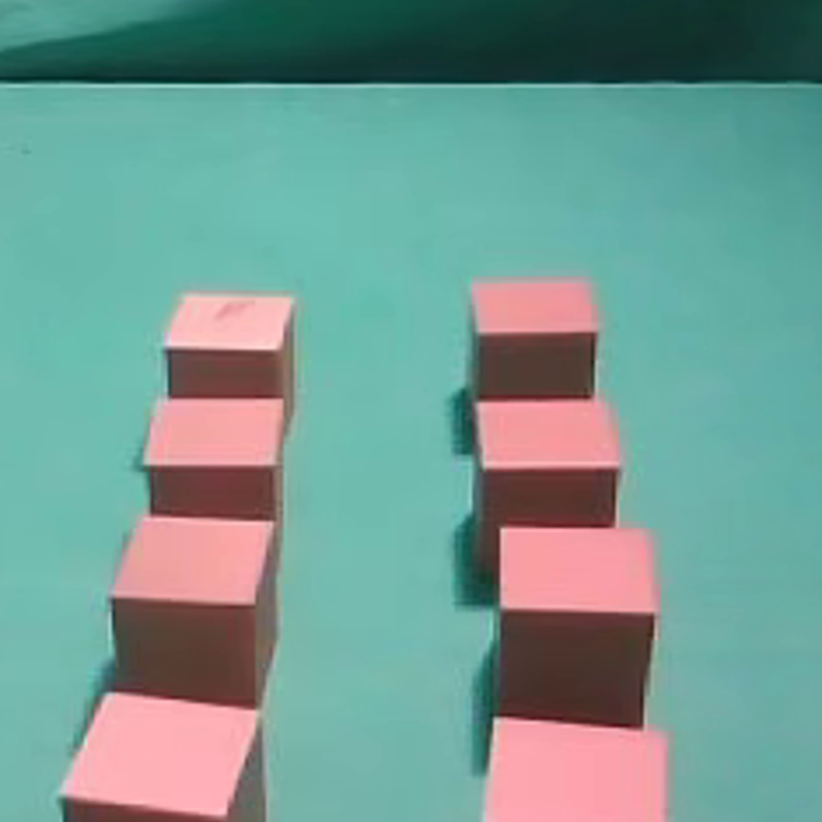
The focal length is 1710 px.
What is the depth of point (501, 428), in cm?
39.9
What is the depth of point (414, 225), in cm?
55.7
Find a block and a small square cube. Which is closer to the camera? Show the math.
Block: at (169, 774), depth ≈ 30.3 cm
Small square cube: at (571, 582), depth ≈ 34.5 cm
Depths: 30.3 < 34.5
Closer to the camera: block
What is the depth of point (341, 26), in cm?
67.2
